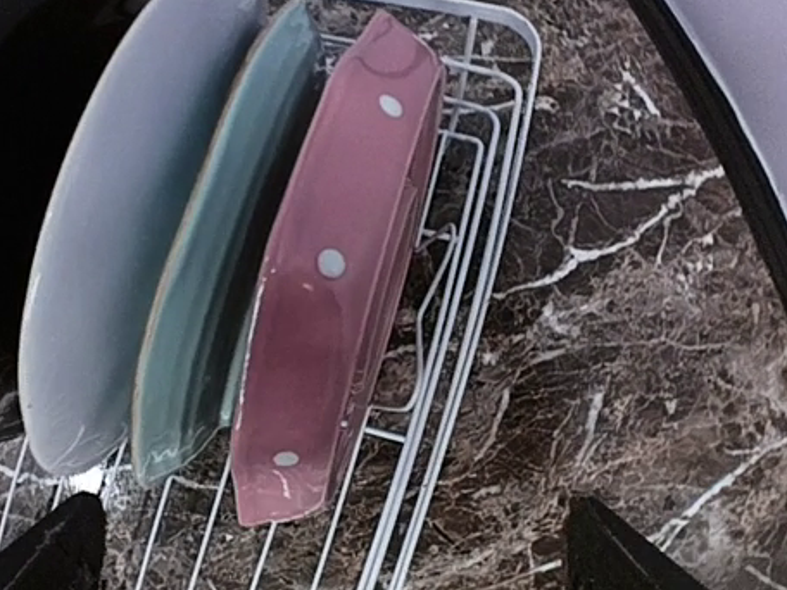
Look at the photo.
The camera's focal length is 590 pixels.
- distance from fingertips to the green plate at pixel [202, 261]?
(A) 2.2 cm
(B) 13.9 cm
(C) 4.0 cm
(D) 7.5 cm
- (D)
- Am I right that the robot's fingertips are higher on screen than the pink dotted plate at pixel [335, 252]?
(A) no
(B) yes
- (A)
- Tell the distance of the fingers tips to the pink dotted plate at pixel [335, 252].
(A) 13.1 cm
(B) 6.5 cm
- (B)
